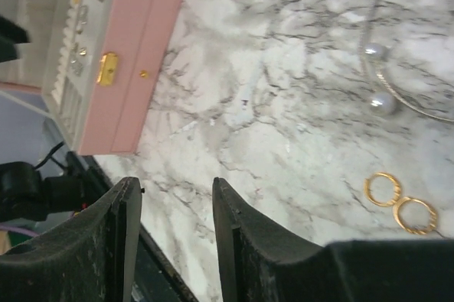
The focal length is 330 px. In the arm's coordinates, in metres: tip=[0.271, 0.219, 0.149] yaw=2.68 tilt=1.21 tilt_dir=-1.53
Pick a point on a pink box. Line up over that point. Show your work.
Pink box: at (121, 57)
Spot straight below the gripper: (332, 178)
Gap right in the image ≈ -0.202 m
Gap up in the image ≈ 0.133 m
Image right, in the arm's axes = (cos(yaw), sin(yaw)) = (cos(2.68), sin(2.68)) = (-0.895, 0.445)
Image up, in the arm's axes = (-sin(yaw), cos(yaw)) = (-0.445, -0.895)
Move = gap right · image right + gap up · image up = -0.202 · (-0.895, 0.445) + 0.133 · (-0.445, -0.895) = (0.122, -0.209) m
Goal = tip + move = (0.271, 0.219) + (0.122, -0.209) = (0.393, 0.010) m
Distance to move = √(0.122² + (-0.209)²) = 0.242 m
Lined up before the move (within 0.02 m)? 0.242 ≥ 0.02, so no
